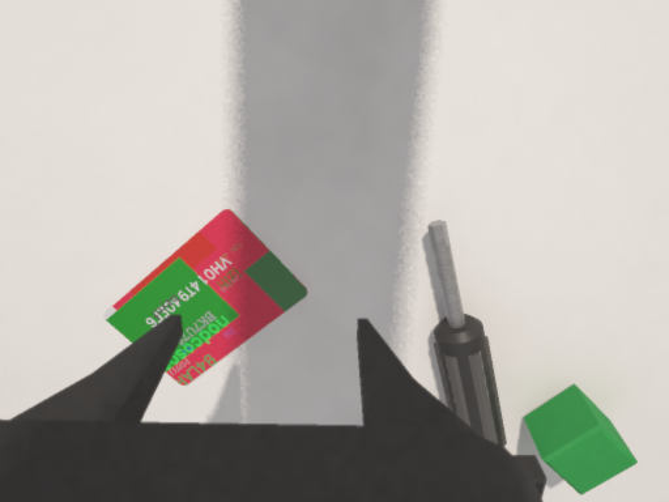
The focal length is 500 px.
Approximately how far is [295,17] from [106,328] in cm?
16.7

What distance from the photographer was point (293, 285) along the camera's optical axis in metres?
0.227

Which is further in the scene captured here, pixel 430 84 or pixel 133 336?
pixel 133 336

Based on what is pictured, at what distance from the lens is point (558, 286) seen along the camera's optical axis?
0.223 metres

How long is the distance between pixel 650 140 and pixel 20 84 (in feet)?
0.819

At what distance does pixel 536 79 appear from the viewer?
7.42 inches

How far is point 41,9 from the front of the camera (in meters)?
0.186

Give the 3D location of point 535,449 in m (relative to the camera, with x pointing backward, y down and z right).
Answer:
(-0.260, 0.104, 0.105)

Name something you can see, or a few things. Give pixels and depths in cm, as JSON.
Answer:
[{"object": "screwdriver", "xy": [464, 351], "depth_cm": 21.1}, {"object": "card", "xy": [209, 296], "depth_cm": 23.0}, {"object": "block", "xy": [578, 441], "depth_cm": 21.9}]

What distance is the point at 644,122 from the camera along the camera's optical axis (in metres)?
0.193

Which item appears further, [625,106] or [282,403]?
[282,403]

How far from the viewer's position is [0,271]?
230mm

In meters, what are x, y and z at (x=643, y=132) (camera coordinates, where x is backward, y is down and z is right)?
(-0.195, -0.046, 0.121)

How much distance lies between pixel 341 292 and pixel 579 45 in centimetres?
13.6

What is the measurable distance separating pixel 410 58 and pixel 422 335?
4.84 inches

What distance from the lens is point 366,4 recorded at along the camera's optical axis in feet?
0.592

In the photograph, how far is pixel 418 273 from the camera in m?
0.223

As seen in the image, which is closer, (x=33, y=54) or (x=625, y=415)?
(x=33, y=54)
